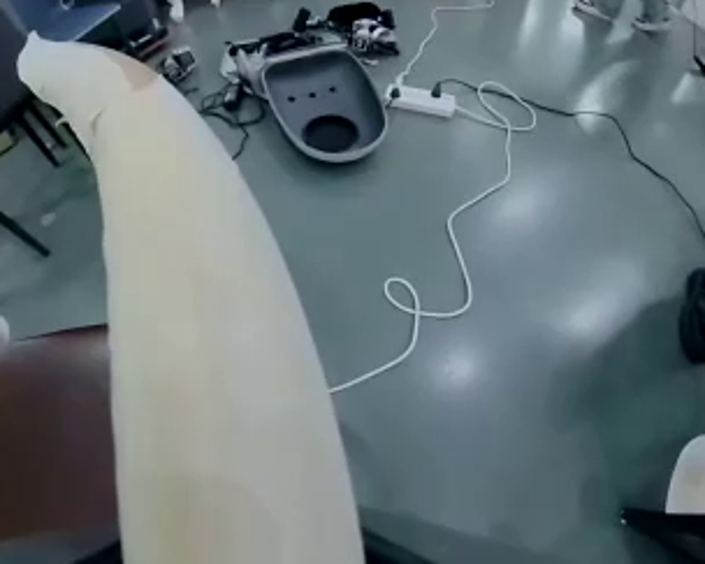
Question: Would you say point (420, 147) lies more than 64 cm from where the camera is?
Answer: yes

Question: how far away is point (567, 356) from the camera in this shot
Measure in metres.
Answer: 0.770 m

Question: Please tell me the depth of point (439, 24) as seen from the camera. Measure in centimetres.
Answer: 146.4 cm

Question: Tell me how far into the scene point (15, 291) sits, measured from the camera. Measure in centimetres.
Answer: 77.7 cm

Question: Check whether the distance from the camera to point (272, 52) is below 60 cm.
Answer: no

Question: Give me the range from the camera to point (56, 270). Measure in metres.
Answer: 0.816 m

